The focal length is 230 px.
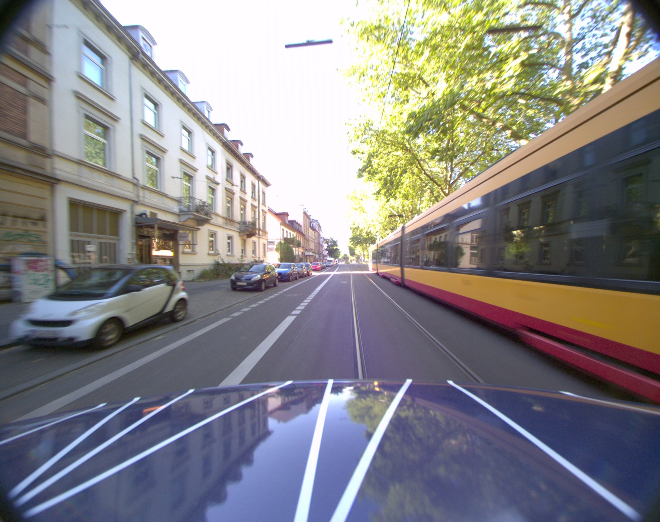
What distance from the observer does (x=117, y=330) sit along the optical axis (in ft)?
15.0

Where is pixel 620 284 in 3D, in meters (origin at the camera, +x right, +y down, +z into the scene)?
(2.89, 0.21, 2.32)

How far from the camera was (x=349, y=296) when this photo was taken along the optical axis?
35.6 ft

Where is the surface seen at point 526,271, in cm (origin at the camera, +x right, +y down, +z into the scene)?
(292, 12, 347)

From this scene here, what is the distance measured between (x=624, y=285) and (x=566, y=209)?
11.2 ft

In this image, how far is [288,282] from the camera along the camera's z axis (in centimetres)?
1873

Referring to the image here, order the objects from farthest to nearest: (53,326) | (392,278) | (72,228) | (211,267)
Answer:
1. (211,267)
2. (392,278)
3. (72,228)
4. (53,326)

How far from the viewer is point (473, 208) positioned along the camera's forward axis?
4888 millimetres

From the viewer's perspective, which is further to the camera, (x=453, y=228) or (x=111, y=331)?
(x=453, y=228)

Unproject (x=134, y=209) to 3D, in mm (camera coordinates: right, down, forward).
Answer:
(-10041, -2773, 11819)

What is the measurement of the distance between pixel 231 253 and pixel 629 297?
23.6 metres

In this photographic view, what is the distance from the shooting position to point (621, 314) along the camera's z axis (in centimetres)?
216

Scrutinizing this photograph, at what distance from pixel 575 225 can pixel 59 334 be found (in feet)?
33.9

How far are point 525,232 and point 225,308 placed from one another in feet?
28.8

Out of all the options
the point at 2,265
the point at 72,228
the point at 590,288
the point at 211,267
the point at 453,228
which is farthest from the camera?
the point at 211,267

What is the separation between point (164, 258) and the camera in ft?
55.9

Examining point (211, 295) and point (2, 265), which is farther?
point (211, 295)

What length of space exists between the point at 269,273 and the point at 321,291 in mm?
3086

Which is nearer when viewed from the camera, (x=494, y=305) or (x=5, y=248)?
(x=494, y=305)

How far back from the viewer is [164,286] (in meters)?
5.86

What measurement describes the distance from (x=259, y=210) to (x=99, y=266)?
1989cm

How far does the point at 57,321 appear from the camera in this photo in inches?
158

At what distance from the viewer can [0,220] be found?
278 inches
